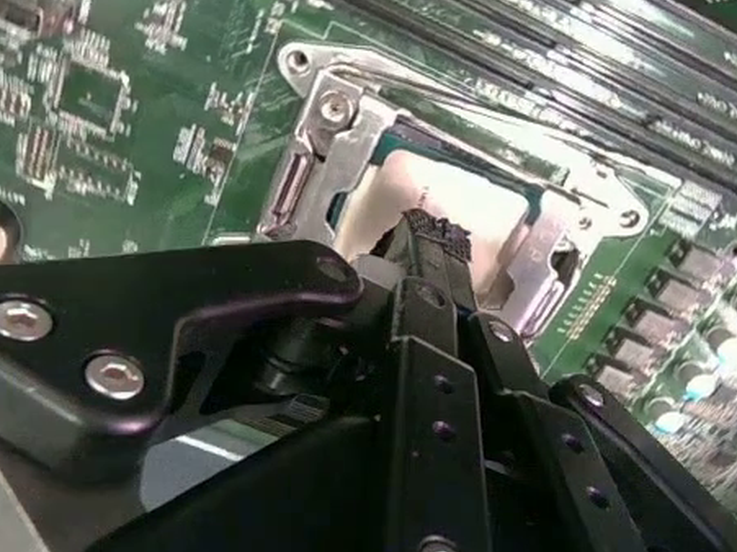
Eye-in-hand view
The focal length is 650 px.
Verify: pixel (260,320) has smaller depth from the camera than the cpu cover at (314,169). Yes
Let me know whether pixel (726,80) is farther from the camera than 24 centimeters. No
